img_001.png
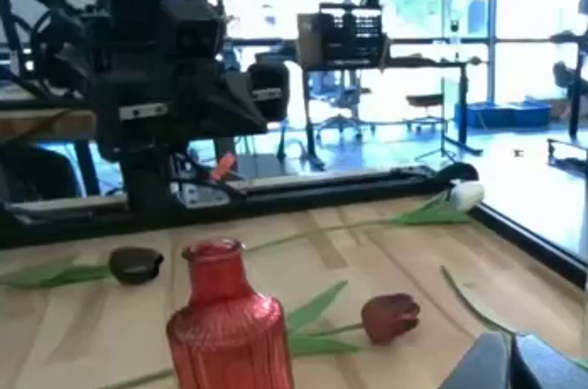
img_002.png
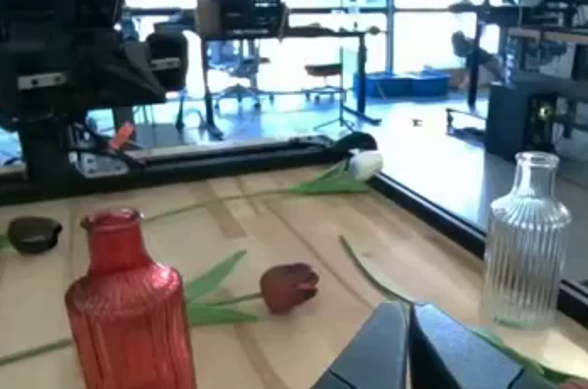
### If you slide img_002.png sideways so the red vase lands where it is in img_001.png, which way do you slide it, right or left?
right

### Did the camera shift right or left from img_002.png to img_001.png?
left

